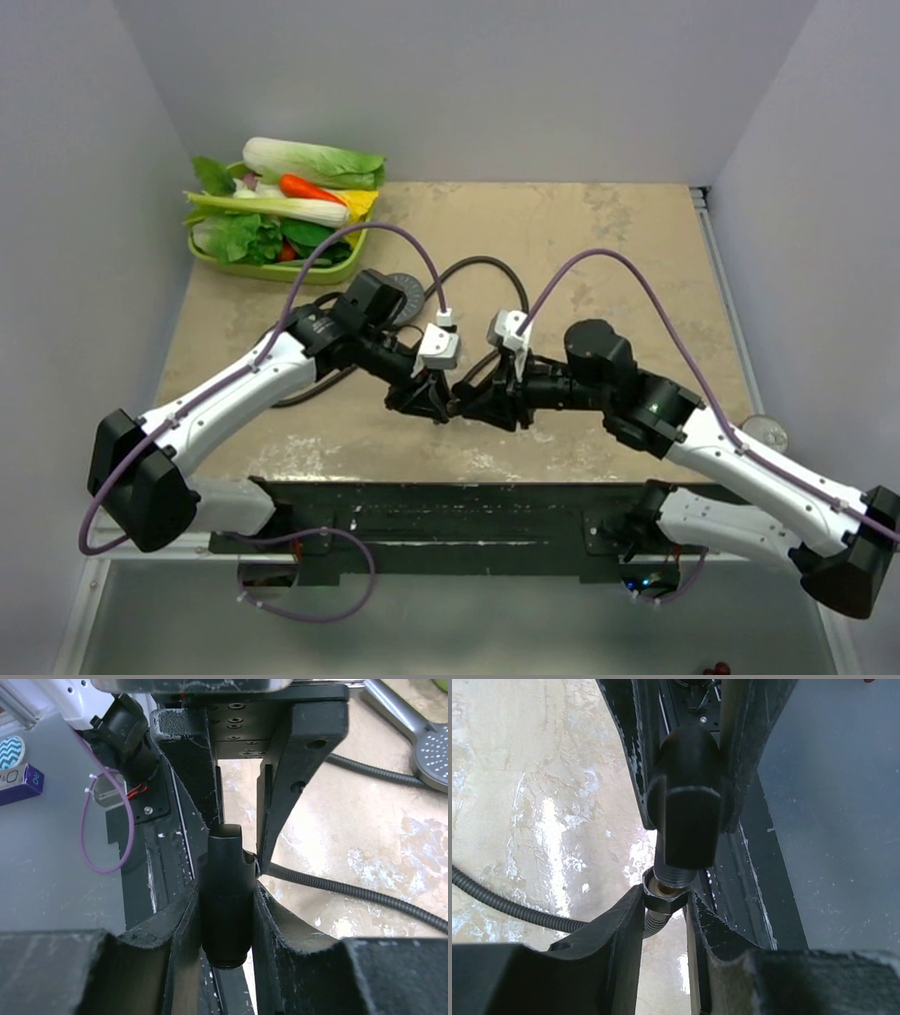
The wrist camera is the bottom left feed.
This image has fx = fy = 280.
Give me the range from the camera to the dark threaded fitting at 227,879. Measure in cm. 10.9
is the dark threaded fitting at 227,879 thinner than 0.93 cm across no
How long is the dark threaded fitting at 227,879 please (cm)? 6.5
